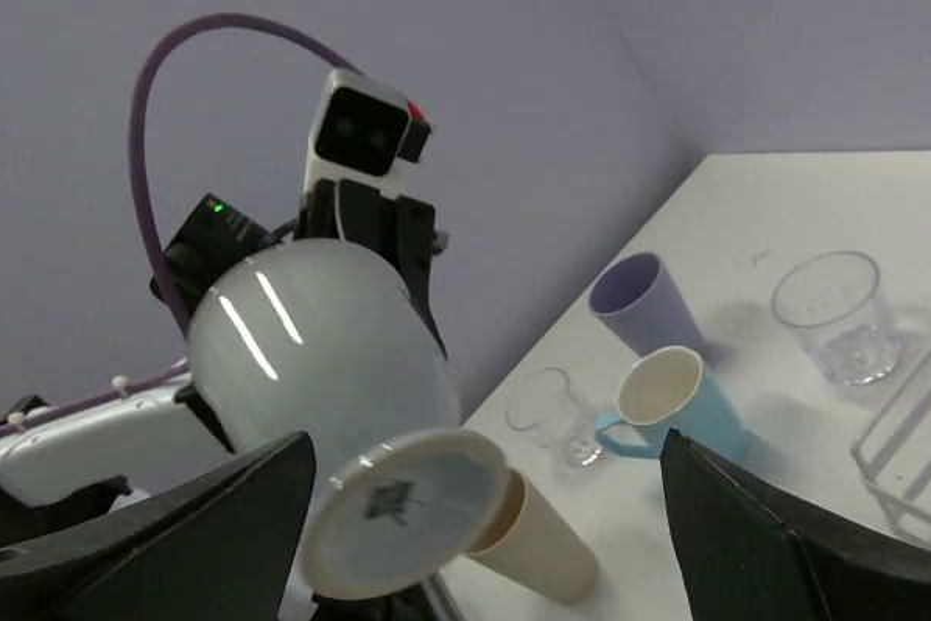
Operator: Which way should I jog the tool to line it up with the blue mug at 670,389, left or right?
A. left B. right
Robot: B.
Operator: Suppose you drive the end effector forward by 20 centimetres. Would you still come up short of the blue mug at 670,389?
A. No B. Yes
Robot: B.
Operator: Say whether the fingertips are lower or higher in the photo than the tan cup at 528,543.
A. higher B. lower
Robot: A.
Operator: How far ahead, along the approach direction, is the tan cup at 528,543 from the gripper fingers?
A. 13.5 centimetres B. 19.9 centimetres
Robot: A.
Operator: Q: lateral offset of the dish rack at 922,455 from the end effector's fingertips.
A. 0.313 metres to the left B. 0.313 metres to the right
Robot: B.
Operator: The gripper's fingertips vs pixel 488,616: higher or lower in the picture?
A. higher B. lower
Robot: A.
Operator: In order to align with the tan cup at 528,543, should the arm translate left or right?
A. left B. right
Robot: B.
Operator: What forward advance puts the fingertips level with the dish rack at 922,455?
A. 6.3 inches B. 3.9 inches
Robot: A.
